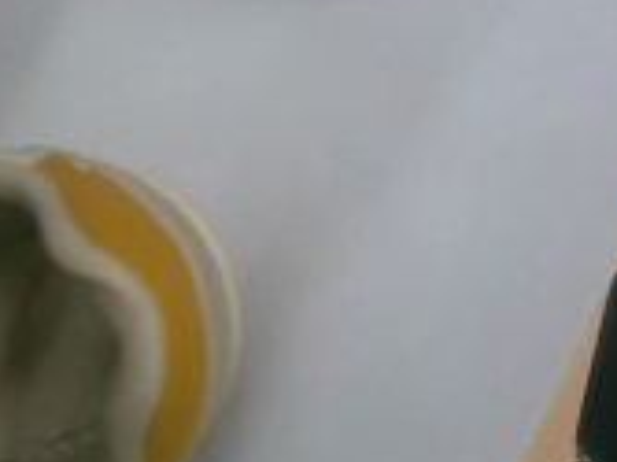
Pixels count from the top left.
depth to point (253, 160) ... 17.2 cm
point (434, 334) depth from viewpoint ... 17.9 cm
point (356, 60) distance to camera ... 17.9 cm
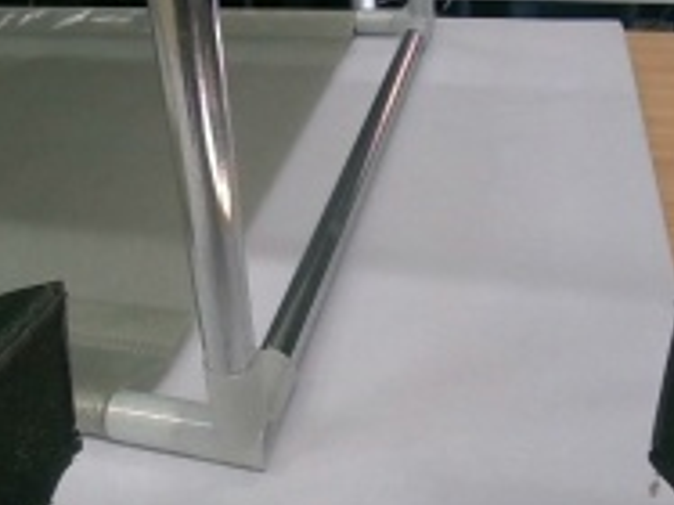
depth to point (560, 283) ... 21.6 cm
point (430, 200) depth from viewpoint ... 25.4 cm
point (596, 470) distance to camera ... 16.1 cm
